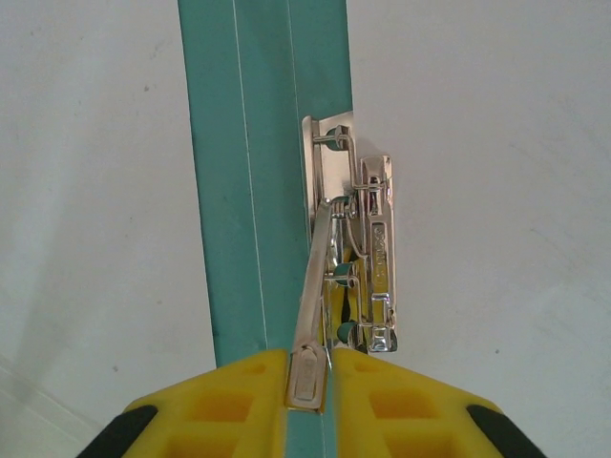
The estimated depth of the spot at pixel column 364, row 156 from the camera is 13.2 centimetres.
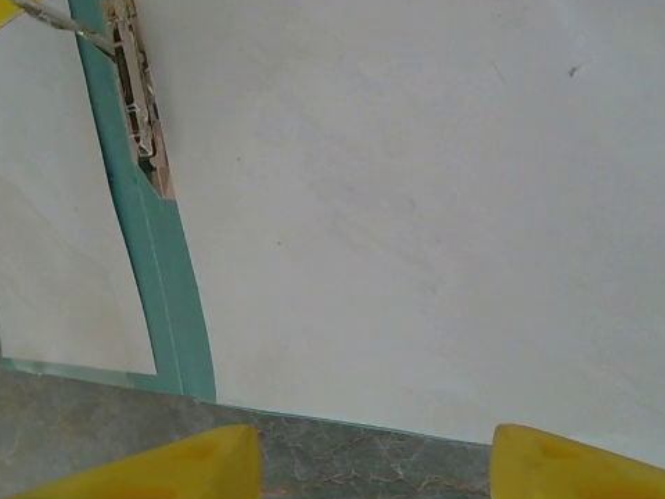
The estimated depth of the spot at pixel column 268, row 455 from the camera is 27.3 centimetres.
